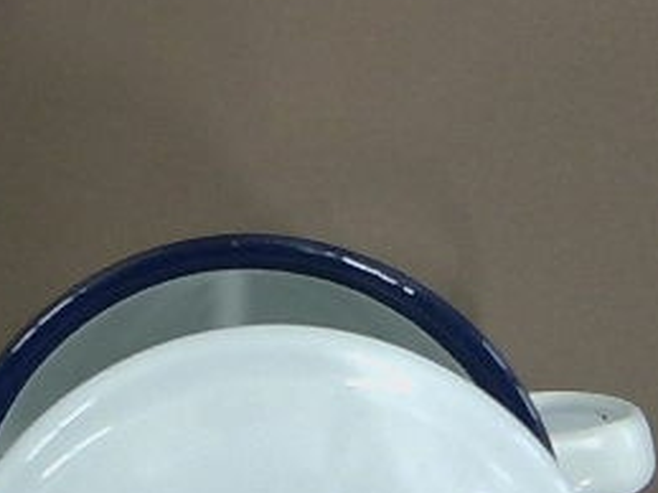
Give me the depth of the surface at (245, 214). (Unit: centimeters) 30.4 centimeters
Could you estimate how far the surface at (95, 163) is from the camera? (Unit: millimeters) 300 millimeters
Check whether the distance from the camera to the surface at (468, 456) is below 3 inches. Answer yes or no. No
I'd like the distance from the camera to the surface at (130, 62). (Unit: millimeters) 300 millimeters
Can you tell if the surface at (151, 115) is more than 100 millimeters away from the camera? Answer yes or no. Yes
